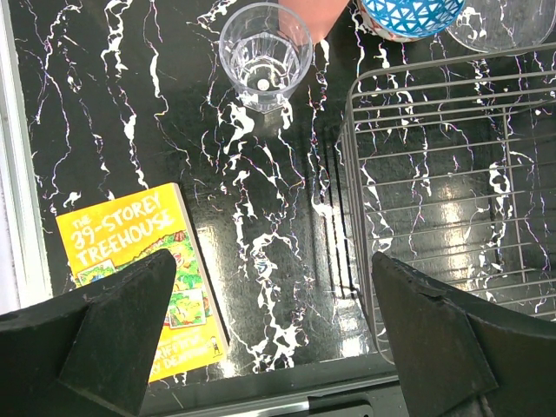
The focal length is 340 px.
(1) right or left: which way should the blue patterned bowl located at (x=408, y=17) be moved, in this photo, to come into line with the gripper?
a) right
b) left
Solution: b) left
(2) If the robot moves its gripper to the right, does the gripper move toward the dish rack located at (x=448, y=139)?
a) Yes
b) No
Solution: a) Yes
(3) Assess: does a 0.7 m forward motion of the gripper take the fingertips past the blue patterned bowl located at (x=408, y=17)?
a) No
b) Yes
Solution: b) Yes
